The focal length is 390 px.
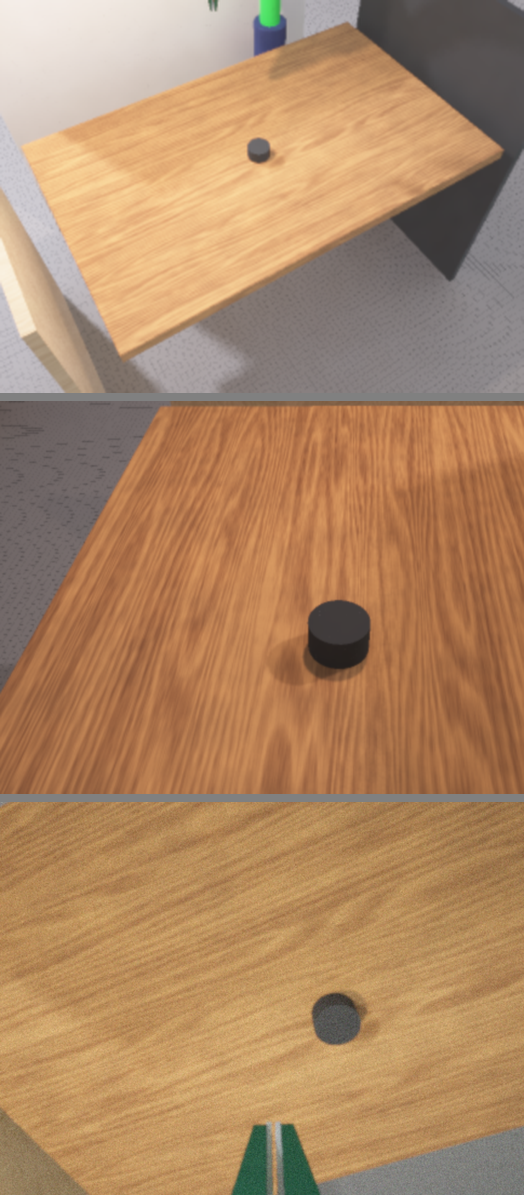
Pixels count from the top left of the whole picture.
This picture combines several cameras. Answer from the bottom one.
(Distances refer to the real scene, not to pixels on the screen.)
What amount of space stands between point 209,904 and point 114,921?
0.315 ft

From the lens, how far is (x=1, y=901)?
377mm

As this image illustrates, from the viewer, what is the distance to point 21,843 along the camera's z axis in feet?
1.16

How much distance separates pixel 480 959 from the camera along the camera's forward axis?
1.284ft

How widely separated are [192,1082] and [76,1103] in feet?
0.50

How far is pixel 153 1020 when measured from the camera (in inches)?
17.08

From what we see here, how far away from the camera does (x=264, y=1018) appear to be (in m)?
0.43

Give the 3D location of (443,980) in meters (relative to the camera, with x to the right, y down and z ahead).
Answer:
(0.193, -0.019, 0.403)

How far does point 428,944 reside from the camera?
0.39 metres

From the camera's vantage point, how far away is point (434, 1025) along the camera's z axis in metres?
0.43

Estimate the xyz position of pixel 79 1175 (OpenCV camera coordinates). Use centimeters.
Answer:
(-25.9, 25.3, 55.5)

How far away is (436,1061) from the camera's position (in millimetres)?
451

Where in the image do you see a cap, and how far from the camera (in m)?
(335, 1019), 0.395 m
